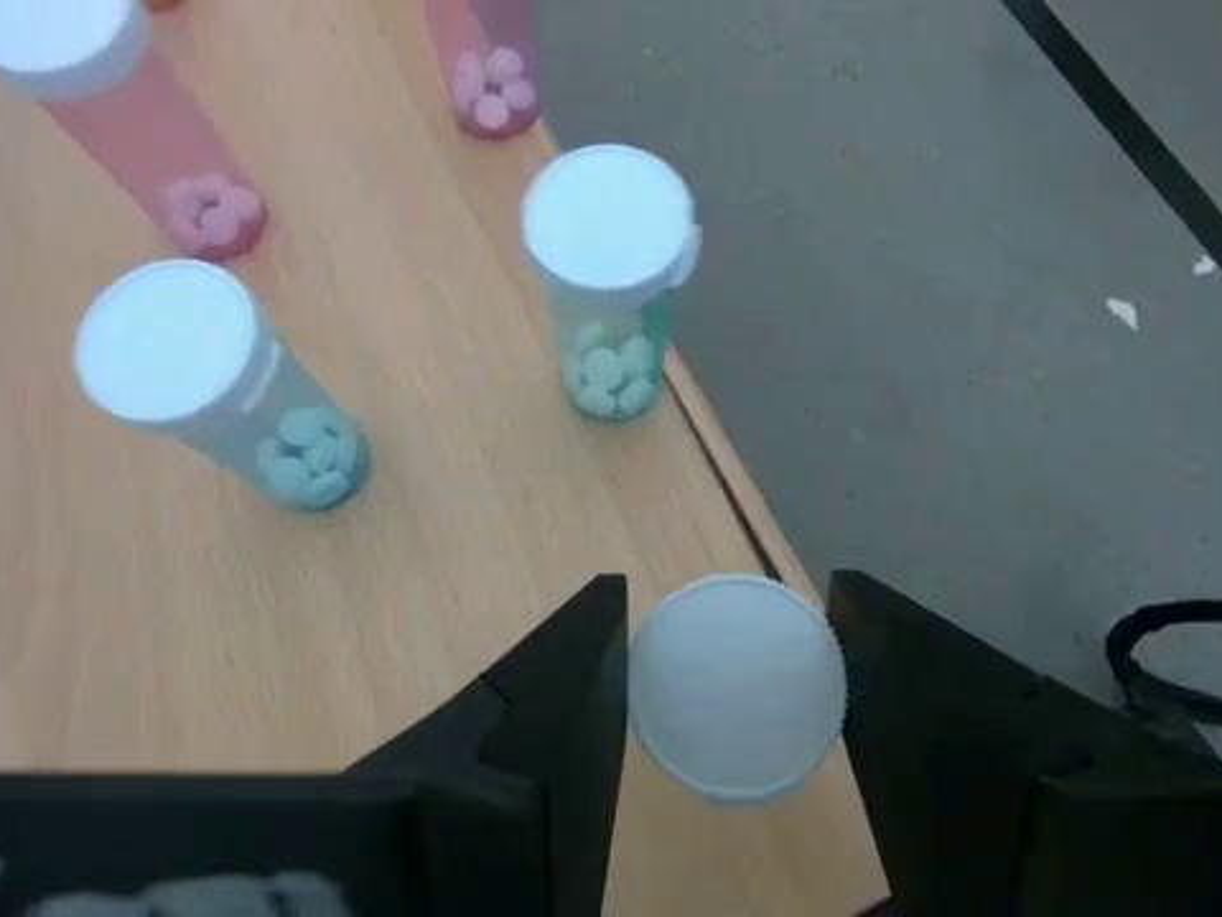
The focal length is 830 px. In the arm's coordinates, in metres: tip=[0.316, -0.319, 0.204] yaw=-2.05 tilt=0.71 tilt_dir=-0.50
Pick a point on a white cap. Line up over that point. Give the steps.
White cap: pixel (734, 686)
Where the gripper would land: (724, 603)
Offset right in the image ≈ 0.000 m
Offset up in the image ≈ -0.011 m
Image right, in the arm's axes = (cos(yaw), sin(yaw)) = (cos(-2.05), sin(-2.05)) = (-0.461, -0.887)
Image up, in the arm's axes = (-sin(yaw), cos(yaw)) = (0.887, -0.461)
Move = offset right × image right + offset up × image up = 0.000 × (-0.461, -0.887) + (-0.011) × (0.887, -0.461) = (-0.010, 0.005) m
Goal = tip + move = (0.316, -0.319) + (-0.010, 0.005) = (0.306, -0.314) m
Length of the move = √((-0.010)² + 0.005²) = 0.011 m
Lined up before the move (within 0.02 m)? 0.011 < 0.02, so yes
